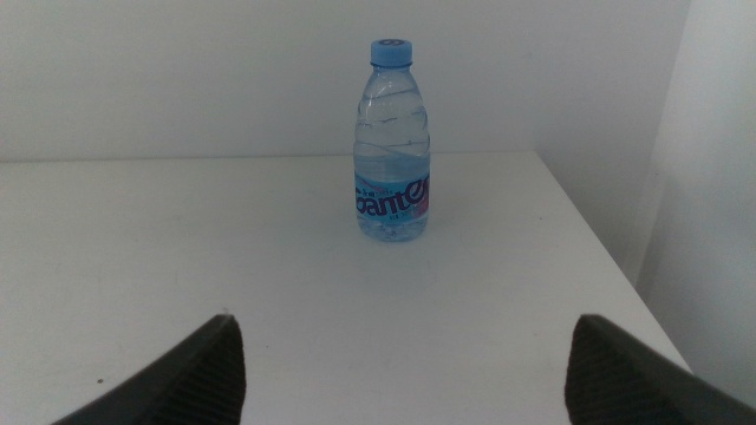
Operator: Euclidean distance, fingertips → the bottle in millimeters? Number only.
Robot: 311
